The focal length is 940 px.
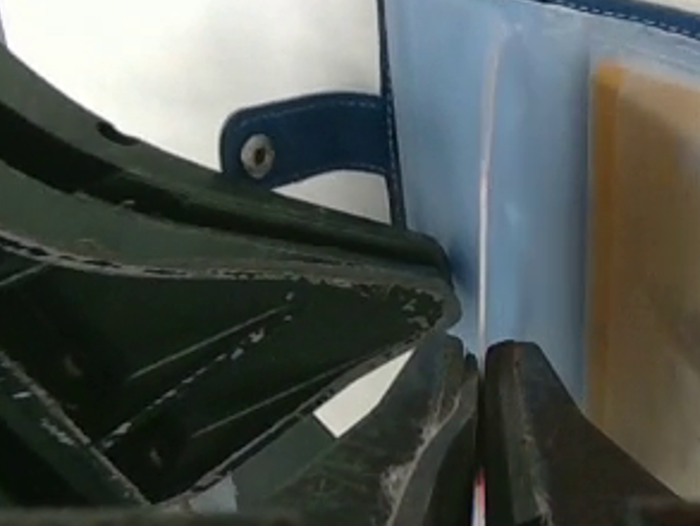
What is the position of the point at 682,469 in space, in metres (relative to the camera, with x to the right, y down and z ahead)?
(0.061, 0.038, 0.166)

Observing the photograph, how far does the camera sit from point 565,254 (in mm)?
178

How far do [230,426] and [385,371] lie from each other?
7.8 centimetres

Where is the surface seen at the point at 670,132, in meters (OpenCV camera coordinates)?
(0.052, -0.021, 0.147)

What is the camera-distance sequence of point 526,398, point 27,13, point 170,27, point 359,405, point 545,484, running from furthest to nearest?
point 27,13 > point 170,27 > point 359,405 > point 526,398 > point 545,484

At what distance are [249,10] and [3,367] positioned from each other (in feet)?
0.486

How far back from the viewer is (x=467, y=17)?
0.187 metres

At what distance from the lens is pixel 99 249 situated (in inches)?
7.18

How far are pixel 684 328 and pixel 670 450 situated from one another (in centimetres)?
2.6

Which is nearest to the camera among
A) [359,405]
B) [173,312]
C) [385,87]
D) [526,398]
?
[526,398]

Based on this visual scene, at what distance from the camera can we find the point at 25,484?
0.650 feet

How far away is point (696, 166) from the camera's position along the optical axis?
143 mm

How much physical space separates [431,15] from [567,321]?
7.0 cm

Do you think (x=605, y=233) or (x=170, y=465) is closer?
(x=605, y=233)

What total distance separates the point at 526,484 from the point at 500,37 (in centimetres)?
11.4

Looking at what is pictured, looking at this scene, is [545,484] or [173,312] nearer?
[545,484]

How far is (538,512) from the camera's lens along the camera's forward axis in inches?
2.98

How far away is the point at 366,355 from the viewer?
0.213 meters

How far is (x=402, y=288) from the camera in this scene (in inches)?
8.15

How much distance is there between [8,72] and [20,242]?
0.047 metres

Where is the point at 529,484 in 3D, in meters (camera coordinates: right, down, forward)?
(0.016, 0.020, 0.085)

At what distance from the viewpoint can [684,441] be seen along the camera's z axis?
164 mm

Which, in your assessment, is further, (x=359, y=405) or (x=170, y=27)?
(x=170, y=27)
